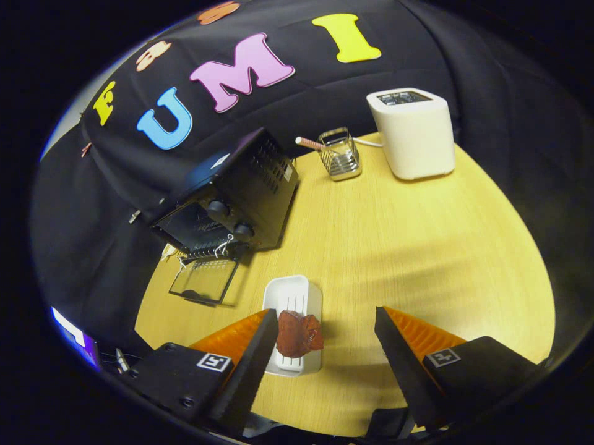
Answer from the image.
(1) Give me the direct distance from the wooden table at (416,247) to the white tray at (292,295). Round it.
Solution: A string stretched from the wooden table at (416,247) to the white tray at (292,295) would measure 7in.
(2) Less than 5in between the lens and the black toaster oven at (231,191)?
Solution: No.
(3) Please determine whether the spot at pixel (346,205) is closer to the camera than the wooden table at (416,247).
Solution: No.
